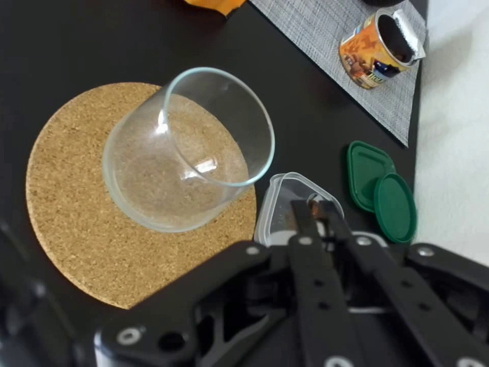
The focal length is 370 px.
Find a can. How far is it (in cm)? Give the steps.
Location: (381, 49)
Endpoints: (345, 68), (411, 28)
Span in the image = sqrt((411 - 345)**2 + (68 - 28)**2) = 77 px
Actual span ~ 10.1 cm
Depth = focal length * actual span / span in the image = 370 * 10.1 / 77 = 48.5 cm
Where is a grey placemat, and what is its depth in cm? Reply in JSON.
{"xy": [316, 22], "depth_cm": 49.6}
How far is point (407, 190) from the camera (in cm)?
48.9
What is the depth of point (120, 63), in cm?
31.2
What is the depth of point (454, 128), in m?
0.53
